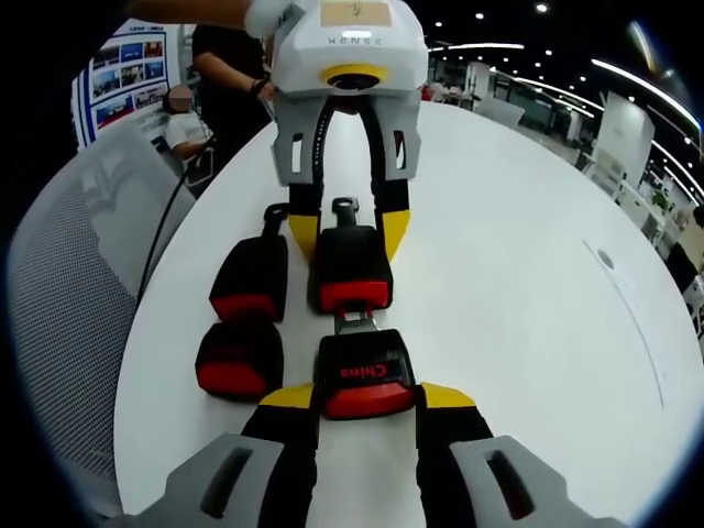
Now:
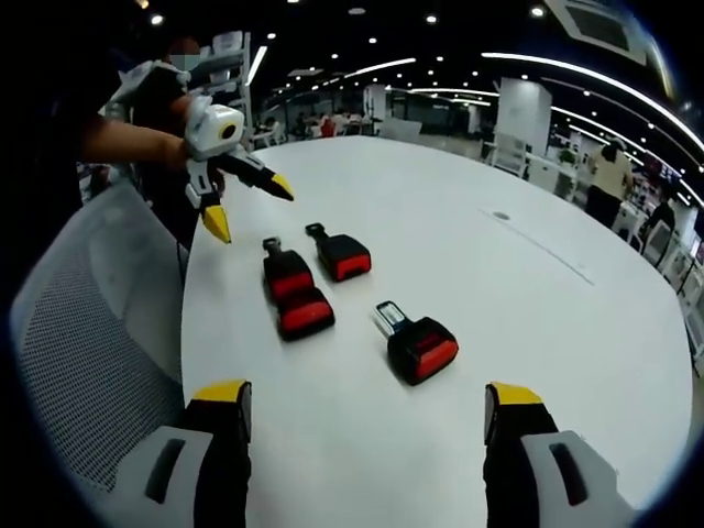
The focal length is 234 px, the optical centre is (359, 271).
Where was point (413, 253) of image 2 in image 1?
[478, 294]
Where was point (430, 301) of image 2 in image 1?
hidden
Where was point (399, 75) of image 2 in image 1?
[506, 59]
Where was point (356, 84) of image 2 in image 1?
[461, 58]
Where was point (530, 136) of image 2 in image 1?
[628, 163]
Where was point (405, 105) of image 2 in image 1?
[508, 91]
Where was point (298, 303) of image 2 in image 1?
[226, 353]
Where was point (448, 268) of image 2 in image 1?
[522, 345]
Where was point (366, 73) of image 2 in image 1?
[472, 49]
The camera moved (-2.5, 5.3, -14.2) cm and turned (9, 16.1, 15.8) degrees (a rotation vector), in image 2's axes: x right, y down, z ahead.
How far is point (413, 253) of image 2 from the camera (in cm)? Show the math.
Same point in image 1: (478, 294)
Lens distortion: too large to triangulate
Estimated depth: about 33.5 cm
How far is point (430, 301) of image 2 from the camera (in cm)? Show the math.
Same point in image 1: hidden, so can't triangulate
Estimated depth: about 25.9 cm
